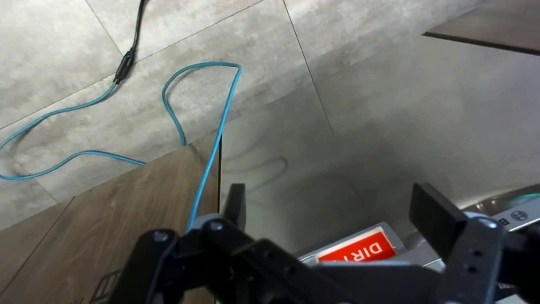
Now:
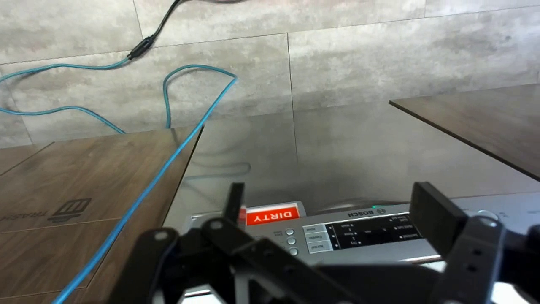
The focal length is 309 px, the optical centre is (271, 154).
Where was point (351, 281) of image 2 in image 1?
on the gripper
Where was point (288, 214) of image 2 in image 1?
[376, 248]
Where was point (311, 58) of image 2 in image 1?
[316, 12]
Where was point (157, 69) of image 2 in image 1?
[150, 85]
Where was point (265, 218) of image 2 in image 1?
[345, 259]
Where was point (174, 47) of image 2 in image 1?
[160, 54]
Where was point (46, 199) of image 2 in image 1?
[79, 279]
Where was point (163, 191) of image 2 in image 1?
hidden
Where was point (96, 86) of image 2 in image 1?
[95, 124]
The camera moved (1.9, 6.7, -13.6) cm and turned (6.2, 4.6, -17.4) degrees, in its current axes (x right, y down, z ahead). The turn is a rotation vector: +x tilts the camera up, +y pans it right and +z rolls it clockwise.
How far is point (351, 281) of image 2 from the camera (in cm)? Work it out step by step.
Same point in image 1: it moves with the camera, so can't triangulate
Estimated depth ~ 8.9 cm
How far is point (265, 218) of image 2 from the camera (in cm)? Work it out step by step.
Same point in image 1: (345, 259)
Lens distortion: small
Without the rotation = (345, 259) rotated by (-6.2, -4.6, 17.4) degrees = (282, 310)
Disparity in y = 310 - 218 = 92 px
Pixels from centre = 310 - 154 = 156 px
Depth = (focal length * move down - pixels from centre * move ahead) / disparity = (309 * 6.7 - 156 * (-13.6)) / 92 = (2070.3 - (-2121.6)) / 92 = 4191.9 / 92 = 45.6 cm
